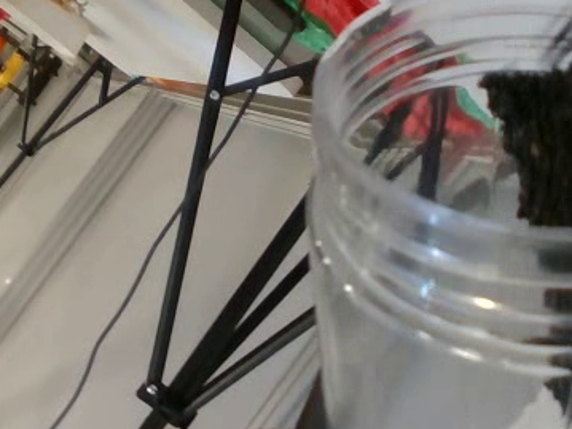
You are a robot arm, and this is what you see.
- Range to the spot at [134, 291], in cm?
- About 224.3 centimetres
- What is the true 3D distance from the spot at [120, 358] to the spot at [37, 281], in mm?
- About 938 millimetres
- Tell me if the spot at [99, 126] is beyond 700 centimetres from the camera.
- No
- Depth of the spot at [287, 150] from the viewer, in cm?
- About 196.5 centimetres
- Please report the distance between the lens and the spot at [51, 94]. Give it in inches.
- About 145.6 inches
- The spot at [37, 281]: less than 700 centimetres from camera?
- Yes
